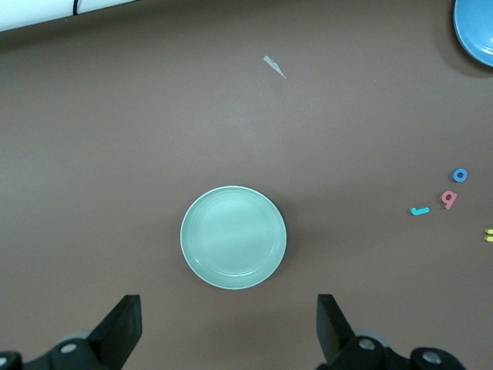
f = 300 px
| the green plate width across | 20 cm |
